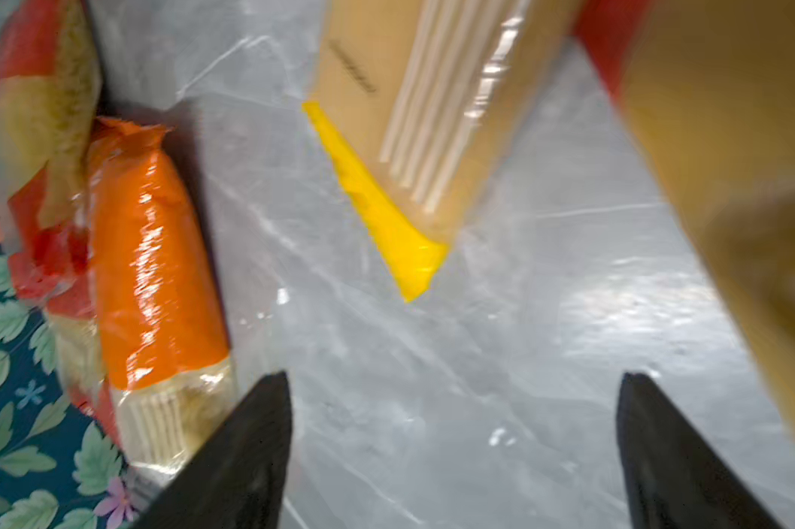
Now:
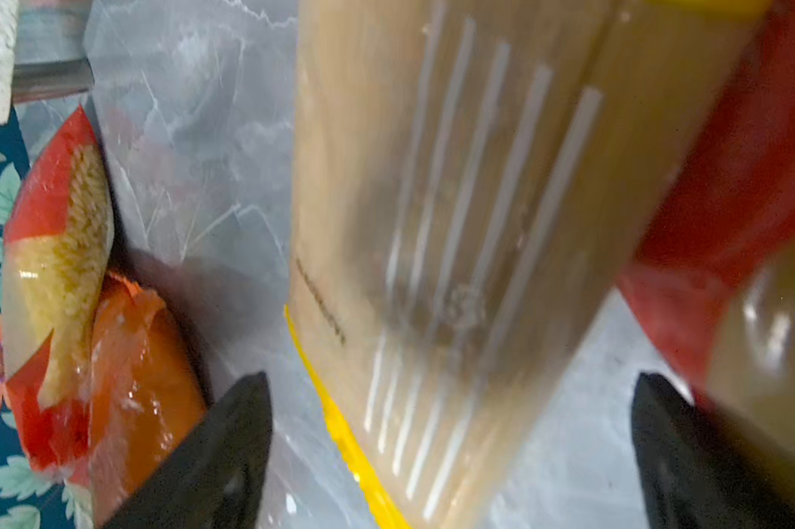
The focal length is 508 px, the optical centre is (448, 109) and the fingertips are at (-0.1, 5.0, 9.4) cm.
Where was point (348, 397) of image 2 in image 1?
[370, 142]
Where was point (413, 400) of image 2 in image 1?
[427, 123]
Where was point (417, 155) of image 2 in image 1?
out of view
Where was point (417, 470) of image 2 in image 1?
[424, 178]
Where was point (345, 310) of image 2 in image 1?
[378, 66]
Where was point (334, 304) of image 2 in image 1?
[367, 65]
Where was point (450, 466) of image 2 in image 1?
[452, 165]
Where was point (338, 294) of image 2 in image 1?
[373, 54]
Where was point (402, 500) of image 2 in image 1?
[407, 206]
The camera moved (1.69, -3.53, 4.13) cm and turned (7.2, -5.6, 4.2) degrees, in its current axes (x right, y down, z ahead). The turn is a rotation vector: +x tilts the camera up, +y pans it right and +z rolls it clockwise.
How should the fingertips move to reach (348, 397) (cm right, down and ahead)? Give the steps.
Match in image 1: (370, 142)
Lens distortion: small
With the camera's turn undone = (370, 142) rotated by (-7.2, 5.6, -4.2) degrees = (424, 210)
Shift in y = 210 - 397 = -187 px
Pixels from centre = 210 - 109 = 101 px
Depth = (focal length * move down - pixels from centre * move ahead) / shift = (508 * (-3.53) - 101 * 4.13) / (-187) = (-1793.24 - 417.13) / (-187) = -2210.37 / (-187) = 11.8 cm
Right of the camera ~ -2.4 cm
Down from the camera ~ 6.3 cm
Offset = (right, down, depth) - fingertips = (-2.4, 6.3, 11.8) - (-0.1, 5.0, 9.4) = (-2.3, 1.3, 2.4) cm
Between the fingers? no
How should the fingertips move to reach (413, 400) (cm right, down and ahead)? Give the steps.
Match in image 1: (427, 123)
Lens distortion: small
With the camera's turn undone = (427, 123) rotated by (-7.2, 5.6, -4.2) degrees = (480, 187)
Shift in y = 187 - 400 = -213 px
Pixels from centre = 187 - 109 = 78 px
Depth = (focal length * move down - pixels from centre * move ahead) / shift = (508 * (-3.53) - 78 * 4.13) / (-213) = (-1793.24 - 322.14) / (-213) = -2115.38 / (-213) = 9.9 cm
Right of the camera ~ -0.7 cm
Down from the camera ~ 5.3 cm
Offset = (right, down, depth) - fingertips = (-0.7, 5.3, 9.9) - (-0.1, 5.0, 9.4) = (-0.6, 0.3, 0.5) cm
Between the fingers? yes
